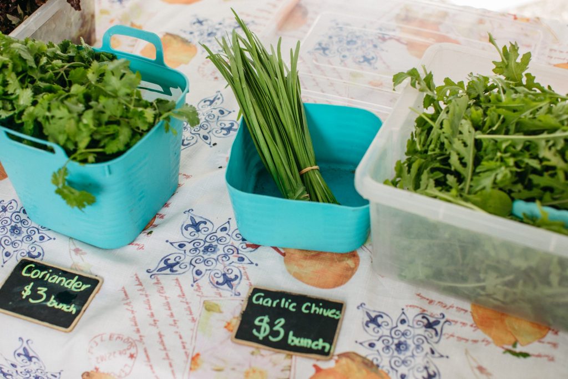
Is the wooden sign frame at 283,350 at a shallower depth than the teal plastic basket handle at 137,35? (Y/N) Y
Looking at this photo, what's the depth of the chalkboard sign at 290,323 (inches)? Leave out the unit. 31.6
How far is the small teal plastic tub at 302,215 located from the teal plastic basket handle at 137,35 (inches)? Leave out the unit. 12.1
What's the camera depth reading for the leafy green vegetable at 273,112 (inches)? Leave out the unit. 35.0
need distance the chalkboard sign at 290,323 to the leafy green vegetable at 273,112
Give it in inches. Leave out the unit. 9.6
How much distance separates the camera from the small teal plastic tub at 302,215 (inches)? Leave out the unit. 31.7
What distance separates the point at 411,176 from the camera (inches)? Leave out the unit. 30.2
